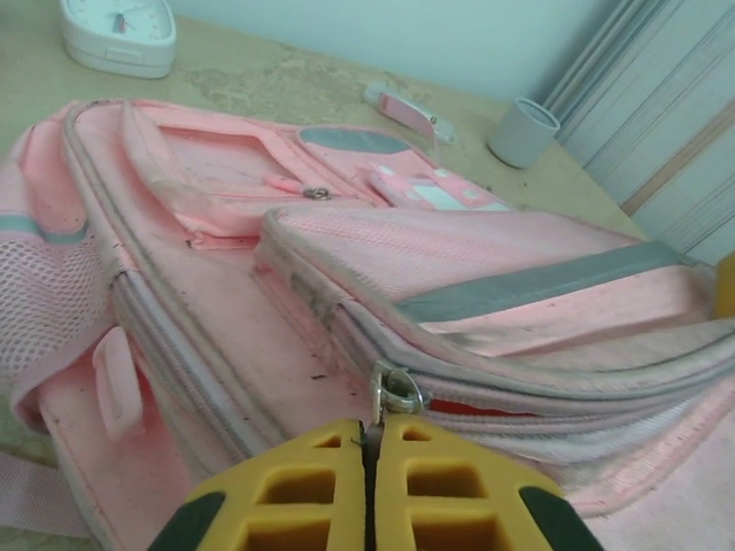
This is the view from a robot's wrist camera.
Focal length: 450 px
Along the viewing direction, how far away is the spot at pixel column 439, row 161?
55.6 cm
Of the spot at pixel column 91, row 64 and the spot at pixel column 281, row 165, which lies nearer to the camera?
The spot at pixel column 281, row 165
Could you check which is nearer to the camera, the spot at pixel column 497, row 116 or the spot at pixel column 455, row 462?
The spot at pixel column 455, row 462
